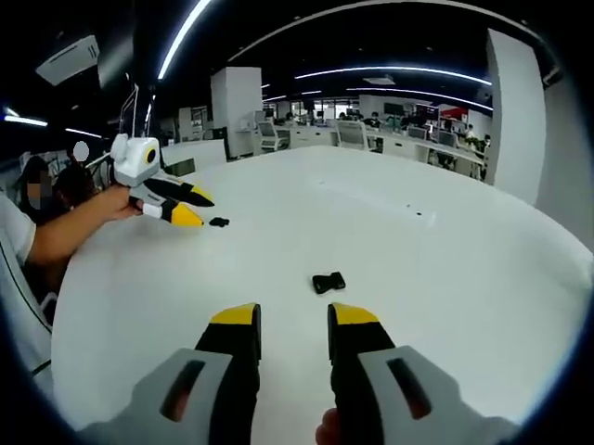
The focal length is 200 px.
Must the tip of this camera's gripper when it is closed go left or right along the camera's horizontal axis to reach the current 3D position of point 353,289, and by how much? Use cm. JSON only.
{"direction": "right", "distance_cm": 4.4}

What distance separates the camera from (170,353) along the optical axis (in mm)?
112

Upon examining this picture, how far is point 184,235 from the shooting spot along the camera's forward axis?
27.2 centimetres

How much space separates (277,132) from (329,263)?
3387 mm

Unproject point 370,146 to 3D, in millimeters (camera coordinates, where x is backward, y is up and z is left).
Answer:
(-2155, 916, -911)

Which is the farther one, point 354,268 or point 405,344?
point 354,268

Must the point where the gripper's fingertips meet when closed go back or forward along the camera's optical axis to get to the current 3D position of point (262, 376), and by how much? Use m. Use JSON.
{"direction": "back", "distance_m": 0.021}

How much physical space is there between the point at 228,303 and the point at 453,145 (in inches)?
148.08

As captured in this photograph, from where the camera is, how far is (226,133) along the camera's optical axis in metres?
4.08

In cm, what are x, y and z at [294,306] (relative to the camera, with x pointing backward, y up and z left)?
(-16.4, -7.5, 0.1)

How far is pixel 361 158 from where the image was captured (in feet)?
2.28

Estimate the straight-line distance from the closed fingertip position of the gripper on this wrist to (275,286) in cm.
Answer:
6.8

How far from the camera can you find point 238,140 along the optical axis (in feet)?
13.57

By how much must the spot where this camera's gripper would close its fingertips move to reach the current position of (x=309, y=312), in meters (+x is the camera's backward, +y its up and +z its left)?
(-0.030, -0.023, -0.001)

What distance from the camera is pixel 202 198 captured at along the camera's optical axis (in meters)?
0.30

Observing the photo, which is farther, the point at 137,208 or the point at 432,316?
the point at 137,208

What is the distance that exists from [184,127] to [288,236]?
19.939ft

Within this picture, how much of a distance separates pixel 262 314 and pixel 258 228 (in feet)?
0.48

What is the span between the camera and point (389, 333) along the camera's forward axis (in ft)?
0.42

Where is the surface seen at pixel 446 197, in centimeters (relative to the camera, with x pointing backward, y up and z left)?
(-36.9, 6.1, -36.2)

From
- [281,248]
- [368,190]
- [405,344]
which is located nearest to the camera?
[405,344]

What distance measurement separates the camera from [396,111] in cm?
379.7

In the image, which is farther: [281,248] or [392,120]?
[392,120]

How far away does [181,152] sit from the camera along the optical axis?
168.9cm

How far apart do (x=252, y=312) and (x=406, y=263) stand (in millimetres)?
182

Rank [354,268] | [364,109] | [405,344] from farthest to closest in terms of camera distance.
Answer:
[364,109] > [354,268] > [405,344]

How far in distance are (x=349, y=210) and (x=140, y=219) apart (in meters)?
0.43
